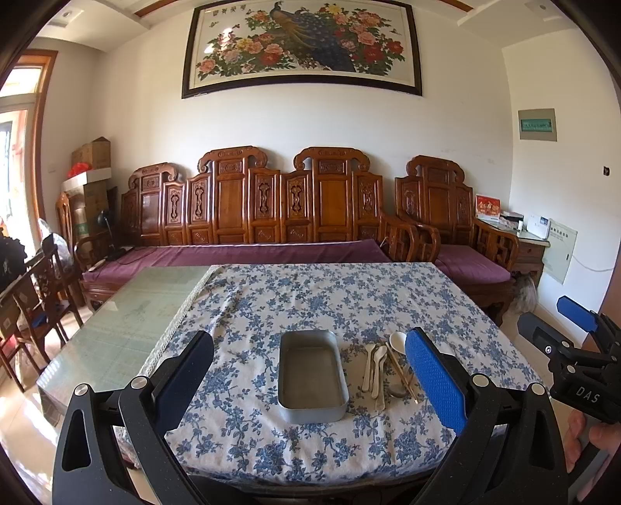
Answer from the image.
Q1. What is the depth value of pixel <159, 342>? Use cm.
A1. 52.9 centimeters.

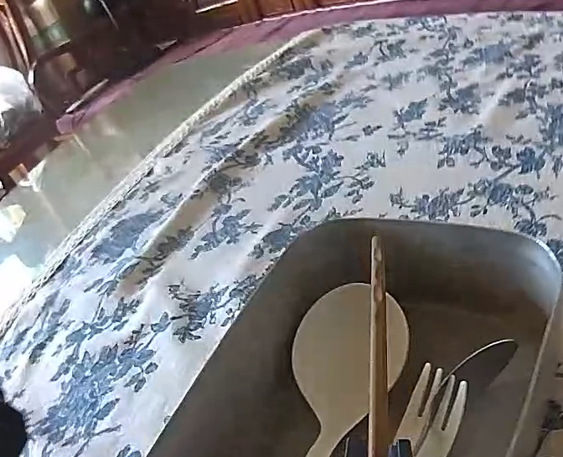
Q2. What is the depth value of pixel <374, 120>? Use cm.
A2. 43.4 centimeters.

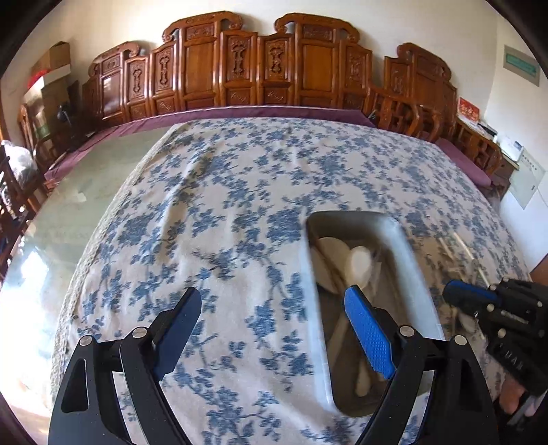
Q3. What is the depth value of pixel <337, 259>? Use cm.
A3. 22.6 centimeters.

